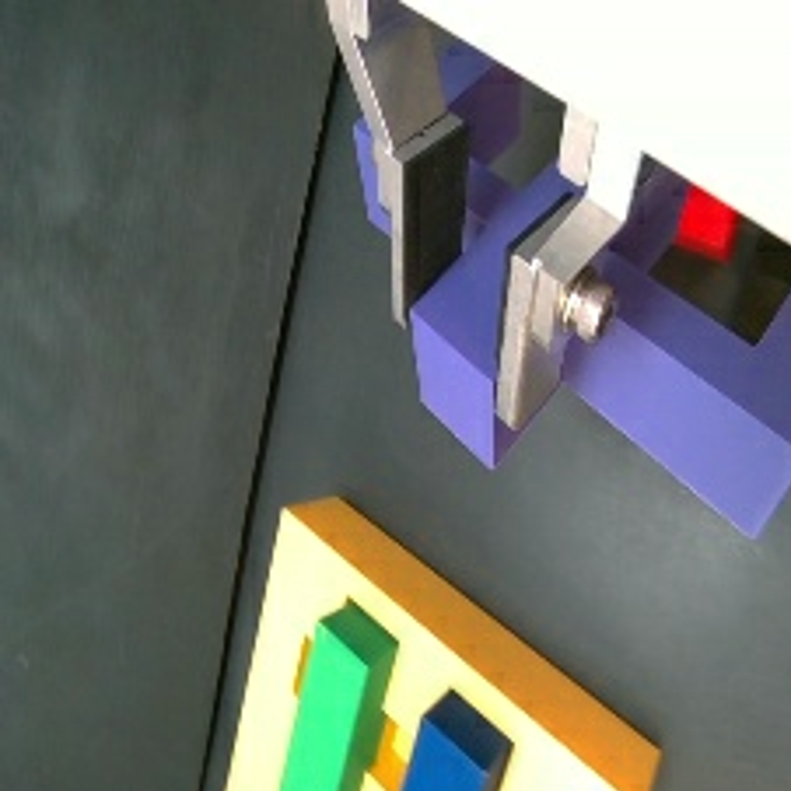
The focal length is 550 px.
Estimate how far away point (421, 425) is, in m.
0.348
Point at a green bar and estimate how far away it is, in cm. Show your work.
Pixel: (337, 733)
Edges: (293, 746), (368, 762)
Span in pixels = sqrt((368 - 293)^2 + (762 - 746)^2) = 77 px
Actual span: about 4.2 cm
Depth = focal length * actual span / span in pixels = 550 * 4.2 / 77 = 30.0 cm
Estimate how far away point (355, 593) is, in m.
0.312
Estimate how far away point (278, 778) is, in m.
0.354
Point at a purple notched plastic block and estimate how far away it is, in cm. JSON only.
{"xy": [736, 421], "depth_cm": 13.9}
